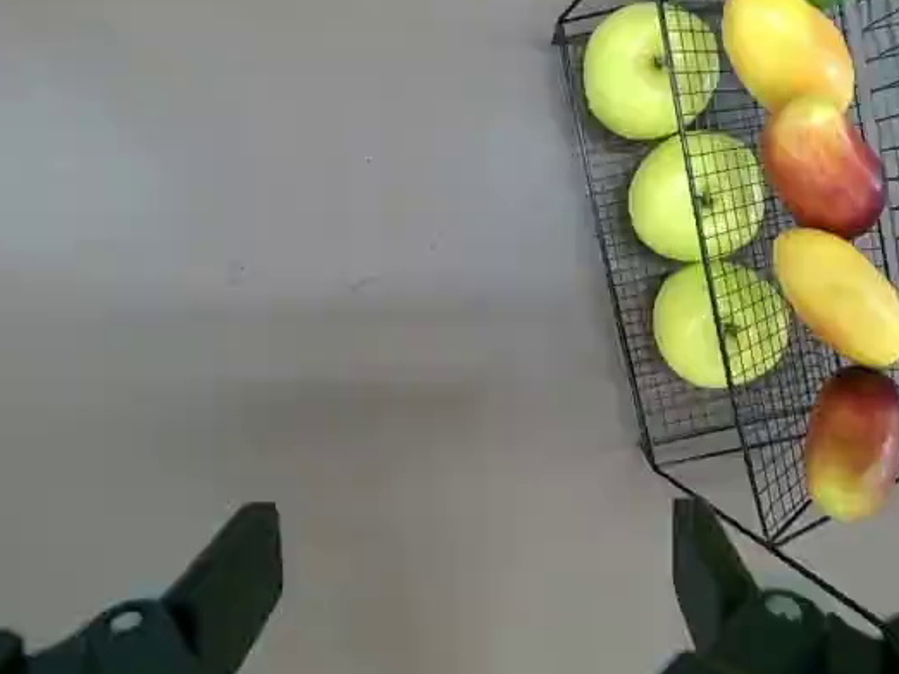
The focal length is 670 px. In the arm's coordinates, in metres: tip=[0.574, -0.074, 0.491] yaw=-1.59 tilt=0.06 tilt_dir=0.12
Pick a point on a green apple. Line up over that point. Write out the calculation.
Green apple: at (725, 168)
Spot straight below the gripper: (516, 298)
Gap right in the image ≈ 0.171 m
Gap up in the image ≈ 0.112 m
Image right, in the arm's axes = (cos(yaw), sin(yaw)) = (cos(-1.59), sin(-1.59)) = (-0.019, -1.000)
Image up, in the arm's axes = (-sin(yaw), cos(yaw)) = (1.000, -0.019)
Move = gap right × image right + gap up × image up = 0.171 × (-0.019, -1.000) + 0.112 × (1.000, -0.019) = (0.109, -0.173) m
Goal = tip + move = (0.574, -0.074) + (0.109, -0.173) = (0.683, -0.247) m
Length of the move = √(0.109² + (-0.173)²) = 0.204 m
Lined up to begin with (within 0.02 m)? 0.204 ≥ 0.02, so no
